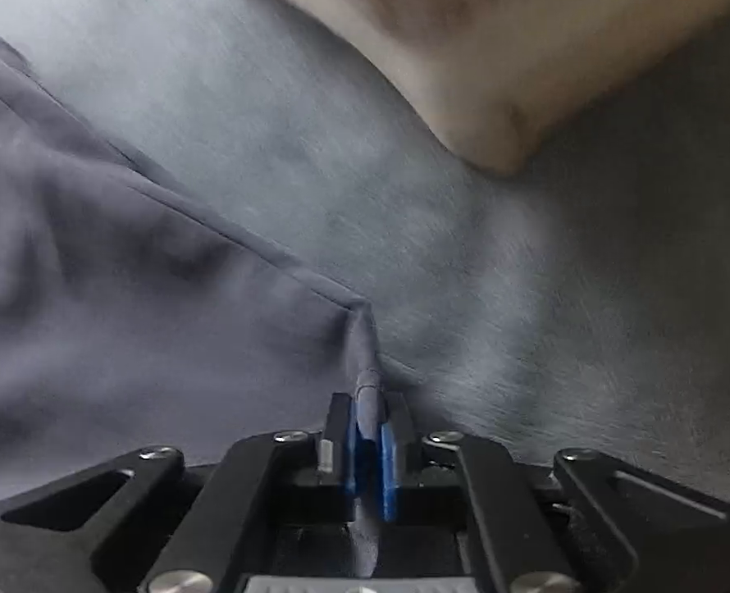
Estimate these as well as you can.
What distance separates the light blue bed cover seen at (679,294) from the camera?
approximately 0.202 m
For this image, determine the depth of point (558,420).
approximately 0.193 m
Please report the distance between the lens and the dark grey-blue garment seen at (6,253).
approximately 0.219 m
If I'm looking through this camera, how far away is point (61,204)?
approximately 0.217 m
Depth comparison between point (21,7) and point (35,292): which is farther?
point (21,7)
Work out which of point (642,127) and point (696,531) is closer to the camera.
point (696,531)
